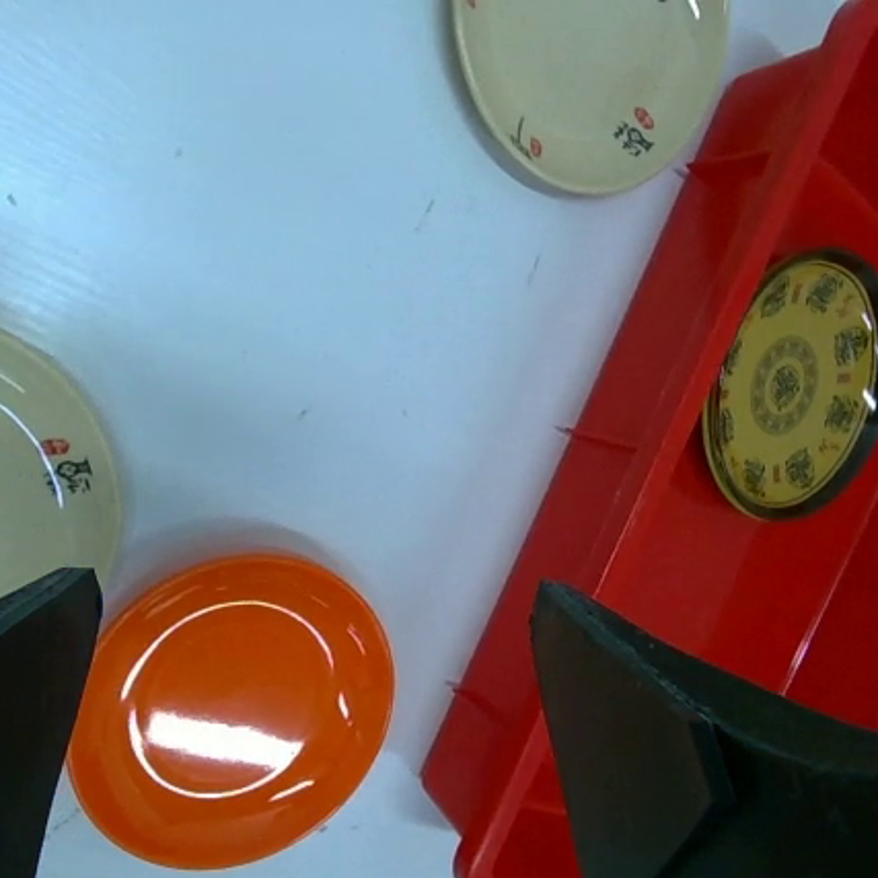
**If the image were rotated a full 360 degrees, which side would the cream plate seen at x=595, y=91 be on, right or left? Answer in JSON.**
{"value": "right"}

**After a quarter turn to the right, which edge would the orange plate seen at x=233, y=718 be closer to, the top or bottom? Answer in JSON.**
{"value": "top"}

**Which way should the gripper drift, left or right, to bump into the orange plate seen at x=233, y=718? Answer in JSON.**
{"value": "left"}

